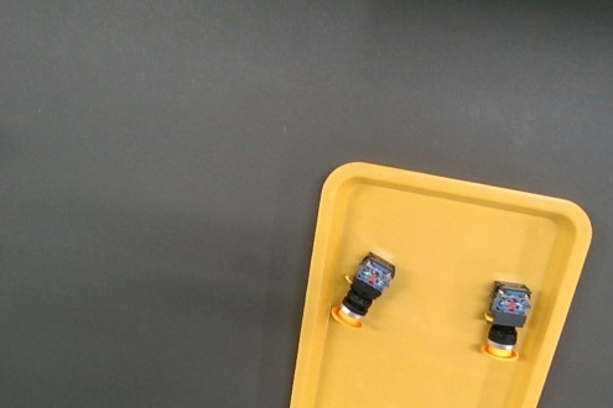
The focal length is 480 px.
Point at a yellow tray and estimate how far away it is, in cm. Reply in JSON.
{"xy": [385, 391], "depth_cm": 56.5}
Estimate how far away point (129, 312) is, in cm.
58.3
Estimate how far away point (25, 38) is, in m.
0.507
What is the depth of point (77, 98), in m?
0.517
